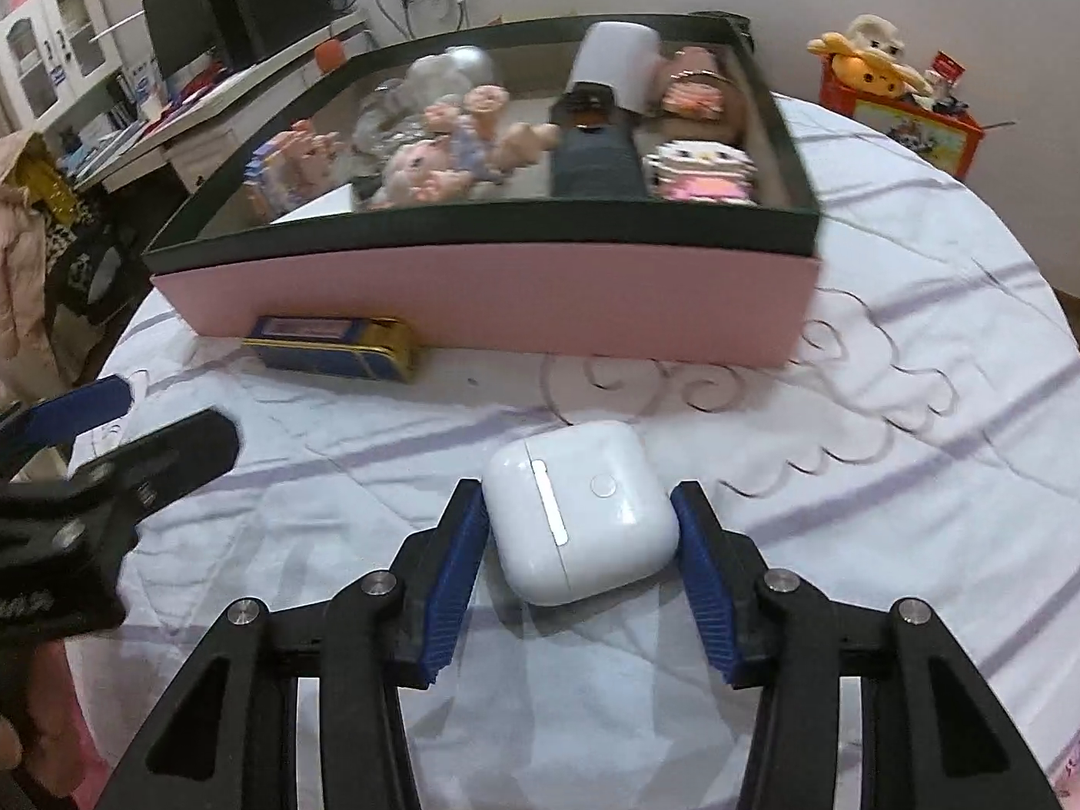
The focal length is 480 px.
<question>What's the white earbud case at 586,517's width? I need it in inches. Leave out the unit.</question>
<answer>1.6</answer>
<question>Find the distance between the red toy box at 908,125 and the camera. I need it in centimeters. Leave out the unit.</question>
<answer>63.1</answer>
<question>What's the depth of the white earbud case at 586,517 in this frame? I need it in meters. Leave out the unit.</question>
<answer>0.100</answer>
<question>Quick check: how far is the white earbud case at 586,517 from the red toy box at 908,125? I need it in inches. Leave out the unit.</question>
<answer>37.6</answer>
